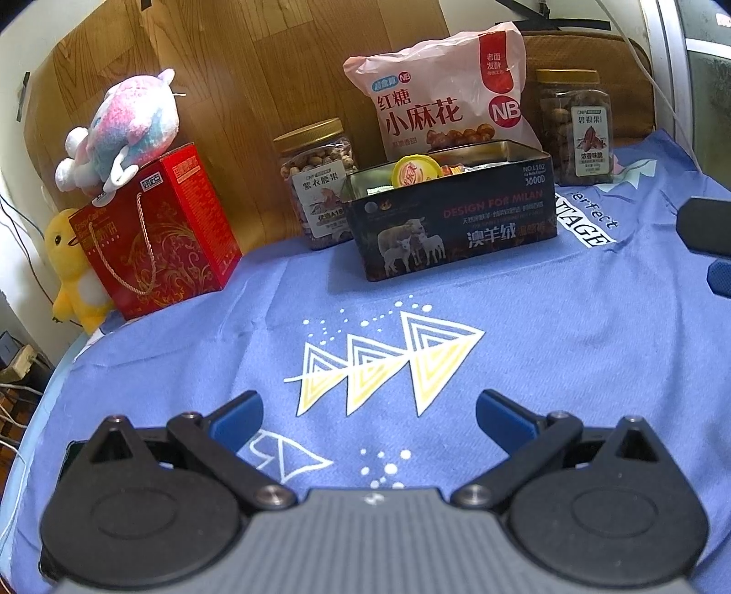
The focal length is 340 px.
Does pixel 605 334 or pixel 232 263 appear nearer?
pixel 605 334

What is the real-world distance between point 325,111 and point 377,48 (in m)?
0.119

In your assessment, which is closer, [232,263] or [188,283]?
[188,283]

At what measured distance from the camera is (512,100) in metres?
0.334

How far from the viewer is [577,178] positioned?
0.376m

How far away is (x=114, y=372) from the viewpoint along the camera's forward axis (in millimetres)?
325

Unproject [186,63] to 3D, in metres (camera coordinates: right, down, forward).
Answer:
(-0.274, -0.365, 0.336)

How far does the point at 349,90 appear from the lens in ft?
1.295

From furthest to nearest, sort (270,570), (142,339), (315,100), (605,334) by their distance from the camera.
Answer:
(315,100) > (142,339) > (605,334) > (270,570)

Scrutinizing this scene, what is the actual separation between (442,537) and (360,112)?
48.7cm

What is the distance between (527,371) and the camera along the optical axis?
19.6cm

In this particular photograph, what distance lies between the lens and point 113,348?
1.165 ft

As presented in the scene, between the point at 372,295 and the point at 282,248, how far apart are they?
216 mm

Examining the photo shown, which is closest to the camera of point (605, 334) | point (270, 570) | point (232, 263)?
point (270, 570)

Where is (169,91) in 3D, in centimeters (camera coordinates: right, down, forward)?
(-27.7, -30.2, 32.2)

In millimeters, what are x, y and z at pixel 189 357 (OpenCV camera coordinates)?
(-184, 43, 302)

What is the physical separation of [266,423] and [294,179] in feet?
0.938

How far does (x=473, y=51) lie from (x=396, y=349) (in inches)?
14.71

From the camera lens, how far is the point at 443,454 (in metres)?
0.172

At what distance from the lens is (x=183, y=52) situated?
1.060ft

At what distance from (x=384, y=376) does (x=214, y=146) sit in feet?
1.415

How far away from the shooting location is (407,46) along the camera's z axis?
0.357 metres
